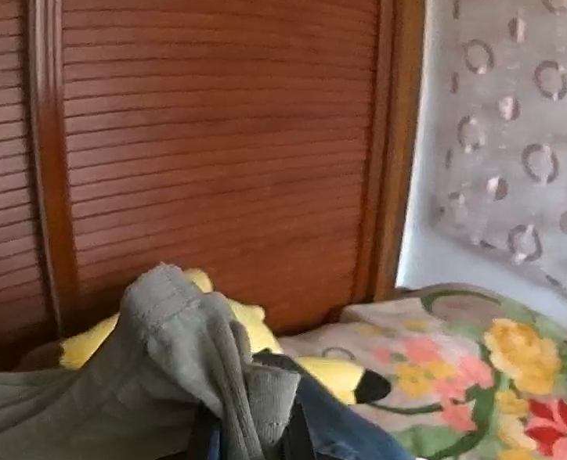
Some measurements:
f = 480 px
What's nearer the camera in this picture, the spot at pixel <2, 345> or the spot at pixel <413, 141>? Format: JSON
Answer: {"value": "spot at pixel <2, 345>"}
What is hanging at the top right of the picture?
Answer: It is a pale curtain with a pattern of rings and dots.
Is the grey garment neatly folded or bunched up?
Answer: Bunched up
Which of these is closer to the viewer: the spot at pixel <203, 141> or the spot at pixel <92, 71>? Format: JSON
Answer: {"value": "spot at pixel <92, 71>"}
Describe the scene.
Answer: A grey garment is bunched up in front of the camera on a bed, with something soft and yellow behind it and dark blue fabric beside it. The bed has a cover with large yellow, pink and red flowers. Behind it are reddish-brown slatted wooden panels and, to the right, a white wall with a patterned curtain.
